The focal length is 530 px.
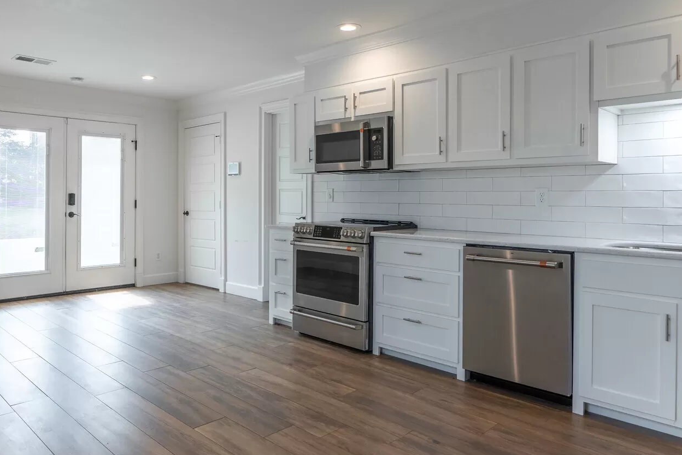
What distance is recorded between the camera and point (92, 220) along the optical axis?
6.05m

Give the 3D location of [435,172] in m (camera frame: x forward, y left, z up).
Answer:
(4.32, -0.73, 0.45)

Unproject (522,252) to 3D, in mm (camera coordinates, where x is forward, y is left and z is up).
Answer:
(3247, -1036, -135)

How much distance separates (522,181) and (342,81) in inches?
65.3

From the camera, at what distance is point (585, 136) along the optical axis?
3228 millimetres

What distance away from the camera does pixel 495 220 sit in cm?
398

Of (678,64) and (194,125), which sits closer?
(678,64)

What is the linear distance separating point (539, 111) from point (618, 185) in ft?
2.14

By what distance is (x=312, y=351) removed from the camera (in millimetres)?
4056

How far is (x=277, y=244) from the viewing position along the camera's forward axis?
16.1ft

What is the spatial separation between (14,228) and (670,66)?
19.2 feet

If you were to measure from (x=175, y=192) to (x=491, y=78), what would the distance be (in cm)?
464

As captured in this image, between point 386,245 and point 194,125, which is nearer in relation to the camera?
point 386,245

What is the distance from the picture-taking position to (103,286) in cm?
621

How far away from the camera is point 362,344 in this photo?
4.06m

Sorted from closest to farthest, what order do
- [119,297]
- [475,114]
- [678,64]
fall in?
1. [678,64]
2. [475,114]
3. [119,297]

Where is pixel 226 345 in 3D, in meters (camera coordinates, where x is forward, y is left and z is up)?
(4.11, 0.91, -0.92)

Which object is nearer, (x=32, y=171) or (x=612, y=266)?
(x=612, y=266)

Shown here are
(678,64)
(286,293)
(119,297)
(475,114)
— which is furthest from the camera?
(119,297)

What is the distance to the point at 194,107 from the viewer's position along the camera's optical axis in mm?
6616

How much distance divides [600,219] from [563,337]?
86cm

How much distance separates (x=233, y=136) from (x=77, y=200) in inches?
78.2

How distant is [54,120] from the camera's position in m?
5.61
